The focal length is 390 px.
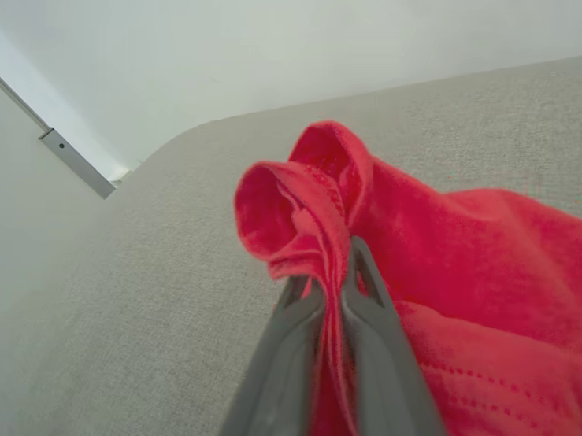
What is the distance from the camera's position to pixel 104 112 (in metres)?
1.035

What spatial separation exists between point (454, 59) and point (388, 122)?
234 millimetres

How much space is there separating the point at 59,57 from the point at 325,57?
0.686 meters

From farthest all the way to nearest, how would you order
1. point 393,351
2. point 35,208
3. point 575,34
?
point 35,208 → point 575,34 → point 393,351

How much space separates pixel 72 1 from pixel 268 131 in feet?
1.896

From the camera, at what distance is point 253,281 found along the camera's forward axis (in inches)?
10.72

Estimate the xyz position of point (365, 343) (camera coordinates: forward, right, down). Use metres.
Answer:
(0.071, 0.014, 0.024)

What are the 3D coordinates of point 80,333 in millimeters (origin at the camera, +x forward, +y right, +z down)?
(359, -182, 101)

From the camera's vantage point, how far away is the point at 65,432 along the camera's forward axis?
282 millimetres

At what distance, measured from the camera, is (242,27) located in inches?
25.30

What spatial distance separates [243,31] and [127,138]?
0.541 m

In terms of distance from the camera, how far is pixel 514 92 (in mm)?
289

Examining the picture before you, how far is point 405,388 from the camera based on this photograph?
6.0 cm

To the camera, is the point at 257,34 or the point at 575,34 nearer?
the point at 575,34

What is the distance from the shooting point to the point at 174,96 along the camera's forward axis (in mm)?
848

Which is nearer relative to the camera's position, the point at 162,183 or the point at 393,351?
the point at 393,351

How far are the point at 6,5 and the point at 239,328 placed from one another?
1.031 metres

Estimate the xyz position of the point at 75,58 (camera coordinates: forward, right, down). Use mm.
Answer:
(931, -467, -348)

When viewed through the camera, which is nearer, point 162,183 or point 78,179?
point 162,183

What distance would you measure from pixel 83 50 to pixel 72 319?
72.2cm

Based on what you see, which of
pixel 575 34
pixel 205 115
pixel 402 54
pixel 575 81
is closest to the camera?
pixel 575 81

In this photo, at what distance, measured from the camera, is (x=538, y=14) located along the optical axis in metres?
0.414

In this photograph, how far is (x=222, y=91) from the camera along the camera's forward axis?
0.765 m
